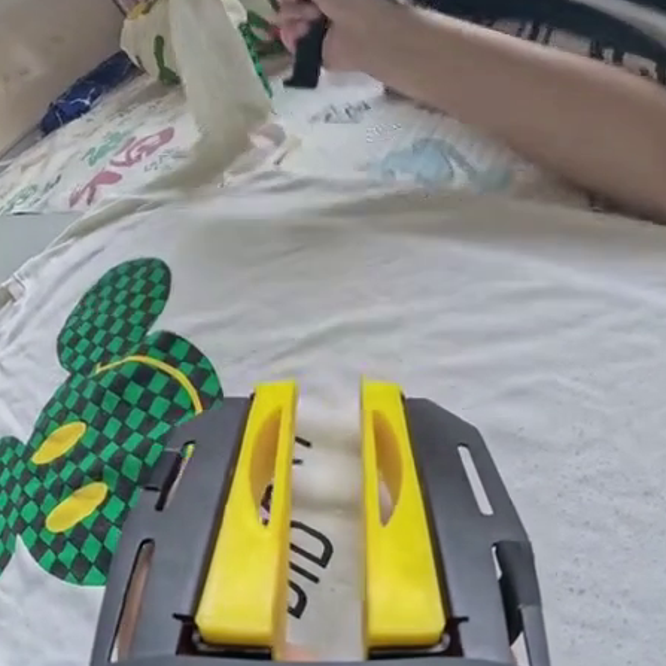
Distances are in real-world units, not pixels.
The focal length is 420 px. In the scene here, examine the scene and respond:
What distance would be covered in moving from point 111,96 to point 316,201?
81.39 inches

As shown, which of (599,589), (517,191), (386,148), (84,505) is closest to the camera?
(599,589)

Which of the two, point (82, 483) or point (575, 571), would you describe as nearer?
point (575, 571)

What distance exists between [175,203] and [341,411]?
0.458m

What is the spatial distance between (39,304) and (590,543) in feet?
2.333

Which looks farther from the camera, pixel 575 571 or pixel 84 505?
pixel 84 505

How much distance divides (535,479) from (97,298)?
1.717 ft

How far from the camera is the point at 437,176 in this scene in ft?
1.520

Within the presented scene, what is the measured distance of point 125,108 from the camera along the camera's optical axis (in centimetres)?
142.1

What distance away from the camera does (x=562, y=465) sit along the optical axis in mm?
223

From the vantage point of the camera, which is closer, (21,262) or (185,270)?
(185,270)

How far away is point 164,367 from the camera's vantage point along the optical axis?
37.1 cm

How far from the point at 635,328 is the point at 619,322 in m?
0.013

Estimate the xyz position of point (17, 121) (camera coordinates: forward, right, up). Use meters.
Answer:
(1.989, -1.938, 1.371)

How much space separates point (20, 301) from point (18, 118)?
94.63 inches

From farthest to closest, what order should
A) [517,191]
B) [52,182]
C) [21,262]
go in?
1. [52,182]
2. [21,262]
3. [517,191]

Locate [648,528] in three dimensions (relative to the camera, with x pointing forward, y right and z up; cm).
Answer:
(18.2, 18.3, -10.7)

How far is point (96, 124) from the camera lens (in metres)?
1.438

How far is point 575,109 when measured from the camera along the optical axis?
304 millimetres

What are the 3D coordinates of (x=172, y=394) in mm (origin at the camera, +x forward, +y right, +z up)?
(350, -142, -52)

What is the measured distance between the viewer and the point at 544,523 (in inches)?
8.09

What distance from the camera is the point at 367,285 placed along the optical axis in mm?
365

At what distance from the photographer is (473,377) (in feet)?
0.913
